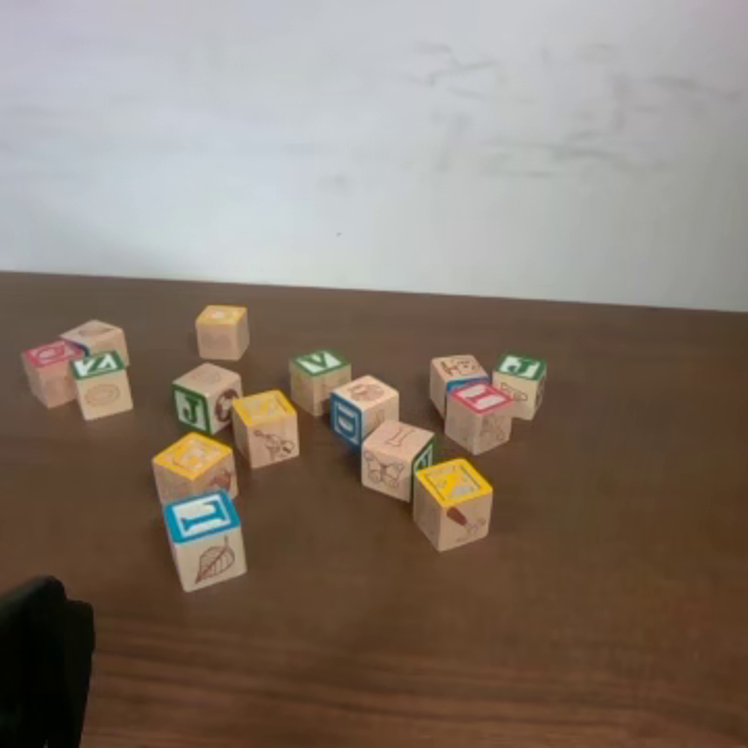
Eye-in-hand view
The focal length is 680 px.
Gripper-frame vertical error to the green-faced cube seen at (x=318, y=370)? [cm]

Move 10.8cm down.

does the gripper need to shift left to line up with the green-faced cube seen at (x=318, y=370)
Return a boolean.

true

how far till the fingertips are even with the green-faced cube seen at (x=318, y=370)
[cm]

Around 32.3cm to go.

